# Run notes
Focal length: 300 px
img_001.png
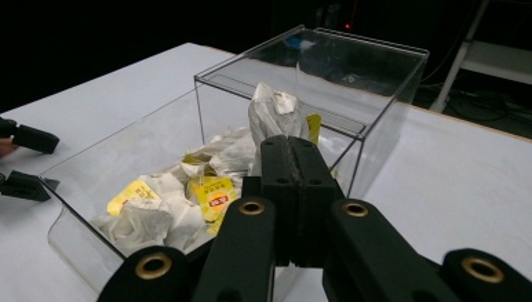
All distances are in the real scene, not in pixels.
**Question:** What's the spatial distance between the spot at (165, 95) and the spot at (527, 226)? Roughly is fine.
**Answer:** 47 cm

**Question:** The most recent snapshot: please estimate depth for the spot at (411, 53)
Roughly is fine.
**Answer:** 31 cm

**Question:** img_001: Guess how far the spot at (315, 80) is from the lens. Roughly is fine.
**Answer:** 39 cm

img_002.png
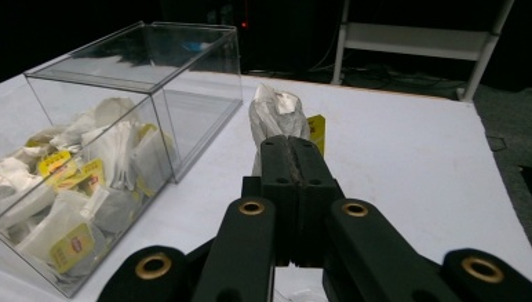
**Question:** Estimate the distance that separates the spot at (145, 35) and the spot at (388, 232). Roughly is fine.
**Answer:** 45 cm

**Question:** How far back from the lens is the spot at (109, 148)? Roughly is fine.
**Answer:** 24 cm

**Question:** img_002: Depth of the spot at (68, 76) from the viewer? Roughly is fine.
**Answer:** 28 cm

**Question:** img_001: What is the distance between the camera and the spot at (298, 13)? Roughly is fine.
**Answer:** 144 cm

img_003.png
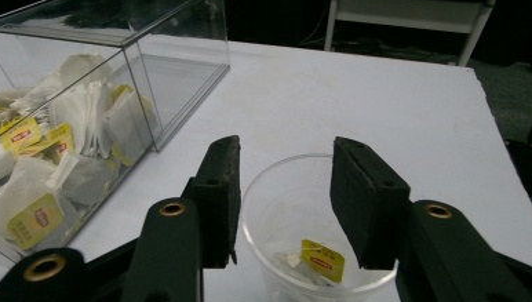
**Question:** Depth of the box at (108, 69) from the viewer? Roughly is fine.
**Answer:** 22 cm

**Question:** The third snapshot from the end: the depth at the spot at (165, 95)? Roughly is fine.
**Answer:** 47 cm

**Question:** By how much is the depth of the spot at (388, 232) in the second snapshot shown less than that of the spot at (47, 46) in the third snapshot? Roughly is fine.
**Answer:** 19 cm

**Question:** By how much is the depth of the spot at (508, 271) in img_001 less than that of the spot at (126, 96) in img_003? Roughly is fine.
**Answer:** 19 cm

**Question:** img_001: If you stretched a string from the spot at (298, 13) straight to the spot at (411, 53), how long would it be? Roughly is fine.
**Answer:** 126 cm

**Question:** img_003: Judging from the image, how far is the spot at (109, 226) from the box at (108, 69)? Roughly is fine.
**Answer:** 12 cm

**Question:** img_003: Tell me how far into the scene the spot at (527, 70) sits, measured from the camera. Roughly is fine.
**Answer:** 175 cm

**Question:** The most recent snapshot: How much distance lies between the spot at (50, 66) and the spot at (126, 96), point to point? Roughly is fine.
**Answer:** 9 cm

